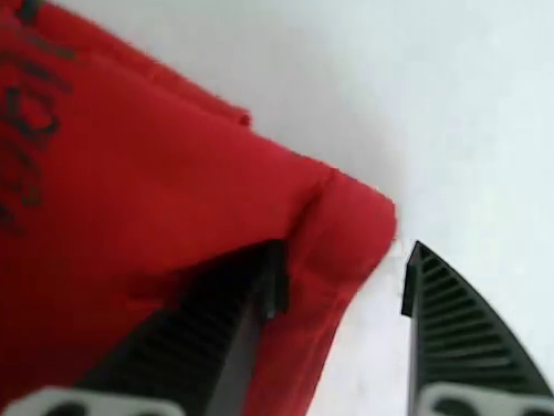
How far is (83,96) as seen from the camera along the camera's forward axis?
11.5 cm

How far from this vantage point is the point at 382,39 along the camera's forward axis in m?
0.122

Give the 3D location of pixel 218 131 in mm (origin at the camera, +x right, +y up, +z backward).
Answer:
(-14, 18, -119)

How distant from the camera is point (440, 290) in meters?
0.107

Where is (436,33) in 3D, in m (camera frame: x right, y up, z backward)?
(0.040, 0.044, -0.121)

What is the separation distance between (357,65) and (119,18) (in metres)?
0.060

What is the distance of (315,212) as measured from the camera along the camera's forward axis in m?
0.123

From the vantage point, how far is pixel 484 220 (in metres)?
0.130

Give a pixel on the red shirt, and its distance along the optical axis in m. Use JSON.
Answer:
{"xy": [116, 208], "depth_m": 0.120}

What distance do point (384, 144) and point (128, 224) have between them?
0.066m

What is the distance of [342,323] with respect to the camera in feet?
0.453

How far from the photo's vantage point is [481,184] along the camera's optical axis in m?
0.128

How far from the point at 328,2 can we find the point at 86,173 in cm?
7.1

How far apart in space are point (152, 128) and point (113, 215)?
2.2 cm

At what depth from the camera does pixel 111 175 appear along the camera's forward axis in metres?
0.119
